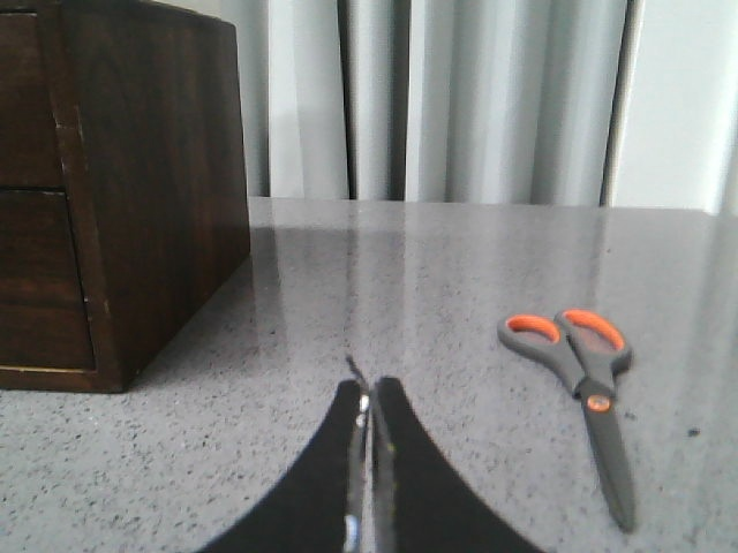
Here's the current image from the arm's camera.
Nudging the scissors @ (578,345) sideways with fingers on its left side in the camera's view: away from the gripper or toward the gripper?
away from the gripper

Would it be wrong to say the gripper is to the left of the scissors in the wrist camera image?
no

